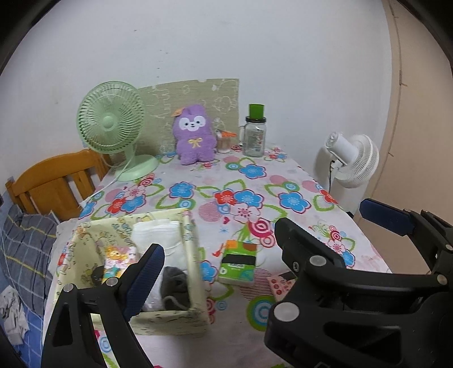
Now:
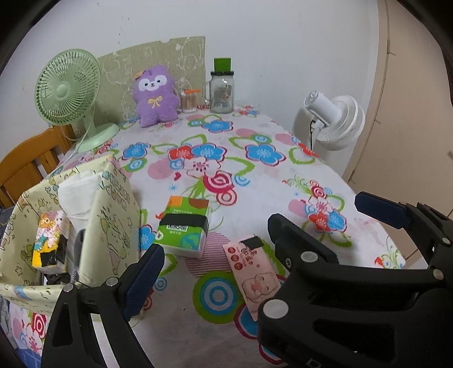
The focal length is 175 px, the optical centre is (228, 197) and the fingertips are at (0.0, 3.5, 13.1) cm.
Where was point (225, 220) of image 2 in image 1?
[267, 259]
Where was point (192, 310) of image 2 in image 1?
[246, 323]
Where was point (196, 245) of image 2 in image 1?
[251, 278]
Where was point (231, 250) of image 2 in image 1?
[273, 281]
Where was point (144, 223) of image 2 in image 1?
[203, 259]
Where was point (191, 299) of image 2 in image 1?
[245, 315]
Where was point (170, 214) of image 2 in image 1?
[229, 254]
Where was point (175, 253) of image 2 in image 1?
[232, 283]
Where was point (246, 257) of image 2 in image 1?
[284, 286]
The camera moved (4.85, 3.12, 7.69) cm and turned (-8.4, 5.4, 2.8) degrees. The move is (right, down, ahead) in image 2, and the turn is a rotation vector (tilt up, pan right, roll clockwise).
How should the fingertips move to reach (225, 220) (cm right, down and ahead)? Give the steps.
Same point in image 1: (267, 259)
Lens distortion: too large to triangulate
Depth ≈ 22.4 cm
Right of the camera = (x - centre x) · depth / focal length = (225 - 228) · 22.4 / 175 = -0.4 cm
Down from the camera = (y - centre y) · depth / focal length = (220 - 197) · 22.4 / 175 = 2.9 cm
From the fingertips = (right, down, depth) - fingertips = (-0.4, 2.9, 22.4) - (0.0, 3.5, 13.1) = (-0.4, -0.6, 9.3) cm
Would closing now pinch that exact spot? no
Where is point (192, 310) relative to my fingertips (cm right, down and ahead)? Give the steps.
Same point in image 1: (246, 323)
Lens distortion: too large to triangulate
Depth ≈ 14.4 cm
Right of the camera ≈ -3.5 cm
Down from the camera ≈ 11.1 cm
From the fingertips = (right, down, depth) - fingertips = (-3.5, 11.1, 14.4) - (0.0, 3.5, 13.1) = (-3.5, 7.6, 1.3) cm
Would closing now pinch that exact spot? no
